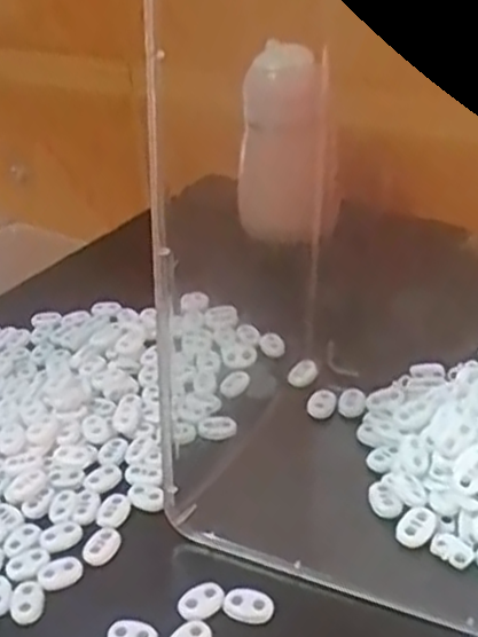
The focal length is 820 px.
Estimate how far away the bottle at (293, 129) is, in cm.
59.6
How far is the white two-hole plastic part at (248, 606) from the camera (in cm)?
37.0
